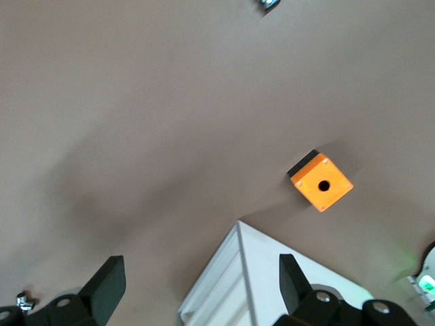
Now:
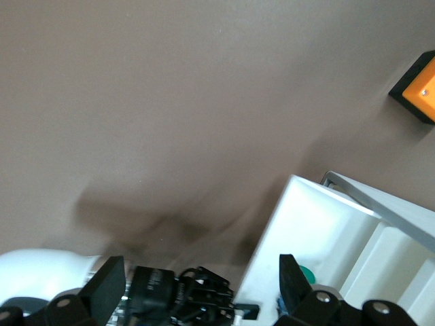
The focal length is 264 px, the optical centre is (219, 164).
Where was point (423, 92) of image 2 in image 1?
[299, 183]
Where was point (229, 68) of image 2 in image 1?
[173, 135]
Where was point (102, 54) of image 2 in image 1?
[78, 108]
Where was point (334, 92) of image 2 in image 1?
[249, 165]
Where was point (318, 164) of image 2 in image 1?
[232, 212]
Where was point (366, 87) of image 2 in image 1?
[272, 165]
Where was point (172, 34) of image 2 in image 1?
[134, 104]
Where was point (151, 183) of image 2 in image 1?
[105, 206]
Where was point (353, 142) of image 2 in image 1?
[259, 201]
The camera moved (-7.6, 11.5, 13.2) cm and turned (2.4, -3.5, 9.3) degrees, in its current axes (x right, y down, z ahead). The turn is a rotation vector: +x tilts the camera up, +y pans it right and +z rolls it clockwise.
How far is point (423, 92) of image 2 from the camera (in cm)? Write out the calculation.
In image 1: (299, 183)
Lens distortion: small
Corrected for the turn = (299, 183) rotated by (-2.4, 3.5, -9.3) degrees = (320, 180)
Shift in x = 320 - 423 = -103 px
Pixels from centre = 320 - 219 = 101 px
Depth = (focal length * move right - pixels from centre * move ahead) / shift = (264 * (-7.6) - 101 * 13.2) / (-103) = (-2006.4 - 1333.2) / (-103) = -3339.6 / (-103) = 32.4 cm
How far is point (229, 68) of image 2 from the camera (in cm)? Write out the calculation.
In image 1: (173, 135)
Lens distortion: small
Corrected for the turn = (173, 135) rotated by (-2.4, 3.5, -9.3) degrees = (186, 153)
Shift in y = 153 - 68 = 85 px
Pixels from centre = 153 - 164 = -11 px
Depth = (focal length * move down - pixels from centre * move ahead) / shift = (264 * 11.5 - (-11) * 13.2) / 85 = (3036 - (-145.2)) / 85 = 3181.2 / 85 = 37.4 cm
